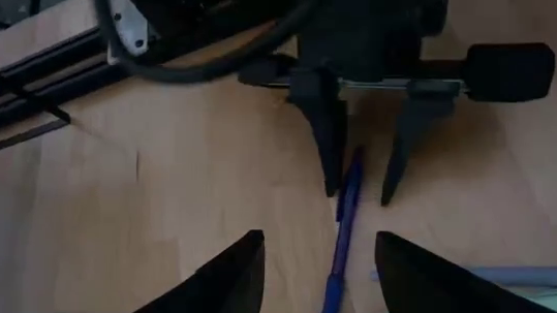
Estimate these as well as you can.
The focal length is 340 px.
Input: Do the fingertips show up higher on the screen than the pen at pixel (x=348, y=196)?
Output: no
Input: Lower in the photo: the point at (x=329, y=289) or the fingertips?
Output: the point at (x=329, y=289)
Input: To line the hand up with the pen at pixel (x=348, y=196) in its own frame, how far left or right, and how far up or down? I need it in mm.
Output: right 35 and down 37
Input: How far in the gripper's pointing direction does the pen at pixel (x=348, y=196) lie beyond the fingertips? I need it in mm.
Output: 138
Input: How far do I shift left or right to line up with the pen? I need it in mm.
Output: right 35
